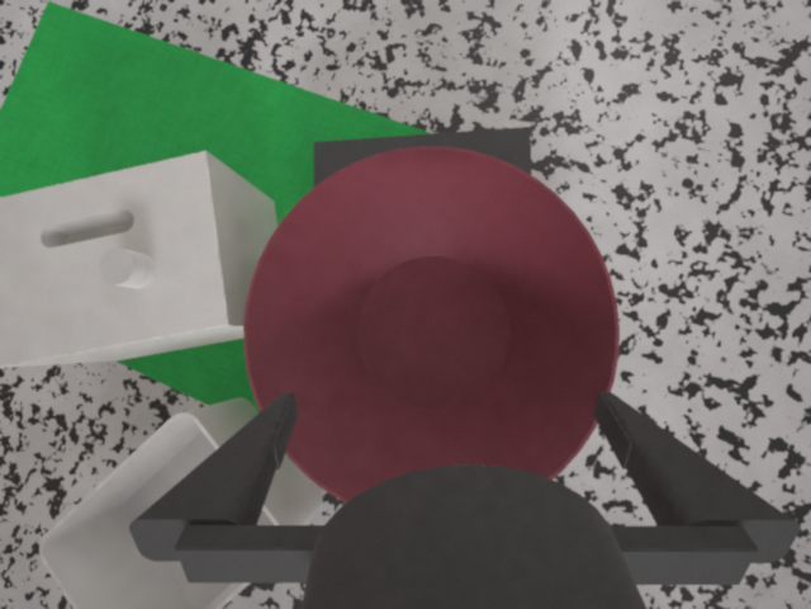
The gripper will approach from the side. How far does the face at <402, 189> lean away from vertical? 23 degrees
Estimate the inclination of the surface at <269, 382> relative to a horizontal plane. 76 degrees
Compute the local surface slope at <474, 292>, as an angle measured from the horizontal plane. 0 degrees
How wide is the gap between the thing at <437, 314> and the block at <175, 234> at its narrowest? 0.6 cm
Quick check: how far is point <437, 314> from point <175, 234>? 14.6 cm
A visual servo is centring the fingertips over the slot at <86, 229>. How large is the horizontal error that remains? 19.0 cm
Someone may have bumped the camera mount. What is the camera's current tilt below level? 82 degrees
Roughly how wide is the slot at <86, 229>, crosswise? 1.1 cm
